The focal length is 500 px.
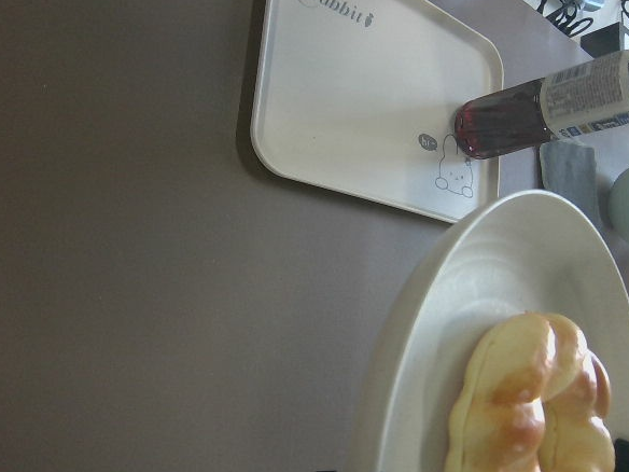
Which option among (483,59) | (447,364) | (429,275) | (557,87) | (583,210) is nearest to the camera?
(429,275)

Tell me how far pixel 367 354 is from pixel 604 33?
80.9 centimetres

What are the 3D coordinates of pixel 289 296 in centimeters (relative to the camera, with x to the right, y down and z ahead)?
(-2.1, 4.9, 40.7)

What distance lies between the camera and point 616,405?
9.65 inches

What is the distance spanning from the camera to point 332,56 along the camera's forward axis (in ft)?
1.47

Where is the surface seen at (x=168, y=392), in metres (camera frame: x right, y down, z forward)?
(-0.100, 0.108, 0.346)

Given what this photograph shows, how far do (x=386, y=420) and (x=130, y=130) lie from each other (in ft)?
0.92

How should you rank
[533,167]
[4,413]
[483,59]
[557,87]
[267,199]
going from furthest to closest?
[533,167], [483,59], [557,87], [267,199], [4,413]

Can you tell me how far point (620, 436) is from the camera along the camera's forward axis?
243mm

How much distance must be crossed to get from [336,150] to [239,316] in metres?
0.17

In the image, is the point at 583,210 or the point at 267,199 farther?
the point at 583,210

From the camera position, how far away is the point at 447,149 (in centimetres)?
52.9

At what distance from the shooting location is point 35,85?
1.026ft

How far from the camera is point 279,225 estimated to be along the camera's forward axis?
15.99 inches

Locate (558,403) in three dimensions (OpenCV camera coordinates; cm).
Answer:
(10.5, 7.2, 21.4)

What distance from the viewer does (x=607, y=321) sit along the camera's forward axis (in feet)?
0.80

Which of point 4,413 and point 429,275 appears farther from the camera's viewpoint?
point 4,413

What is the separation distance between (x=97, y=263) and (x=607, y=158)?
715mm

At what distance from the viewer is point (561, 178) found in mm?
649

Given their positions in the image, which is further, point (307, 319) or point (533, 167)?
point (533, 167)

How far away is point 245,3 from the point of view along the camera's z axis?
0.40 m

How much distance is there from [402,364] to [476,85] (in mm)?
492

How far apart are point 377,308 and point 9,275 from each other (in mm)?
292
